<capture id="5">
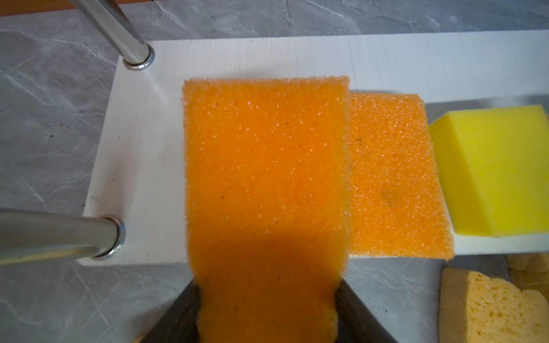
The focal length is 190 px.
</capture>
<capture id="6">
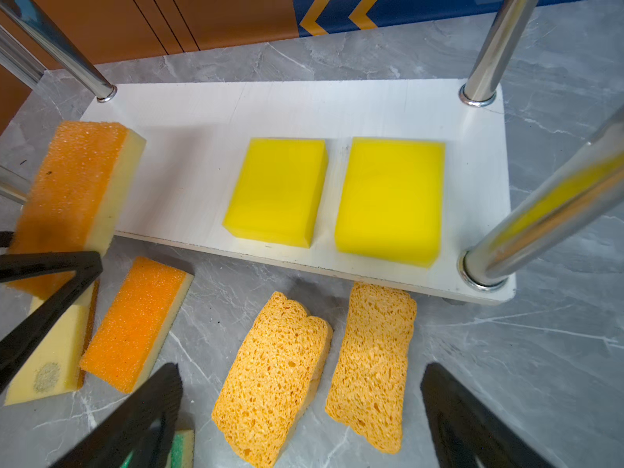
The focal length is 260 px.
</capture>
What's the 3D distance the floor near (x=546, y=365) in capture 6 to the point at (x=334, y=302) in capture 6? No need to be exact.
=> about 0.17 meters
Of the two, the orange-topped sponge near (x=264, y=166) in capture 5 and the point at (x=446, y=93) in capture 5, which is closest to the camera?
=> the orange-topped sponge near (x=264, y=166) in capture 5
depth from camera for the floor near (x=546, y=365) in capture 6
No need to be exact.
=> about 0.22 meters
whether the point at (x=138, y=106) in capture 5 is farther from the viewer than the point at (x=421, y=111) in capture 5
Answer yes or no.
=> yes
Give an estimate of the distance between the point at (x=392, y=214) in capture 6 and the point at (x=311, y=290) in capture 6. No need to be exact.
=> about 0.12 meters
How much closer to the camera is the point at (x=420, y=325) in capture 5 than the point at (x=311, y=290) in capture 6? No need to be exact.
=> 0.09 meters
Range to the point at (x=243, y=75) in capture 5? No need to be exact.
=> about 0.19 meters
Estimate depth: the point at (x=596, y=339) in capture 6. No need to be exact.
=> about 0.22 meters
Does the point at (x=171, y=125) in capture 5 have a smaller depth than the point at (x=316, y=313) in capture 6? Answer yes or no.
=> yes
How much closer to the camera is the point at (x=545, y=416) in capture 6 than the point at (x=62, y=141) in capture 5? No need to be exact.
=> 0.03 meters
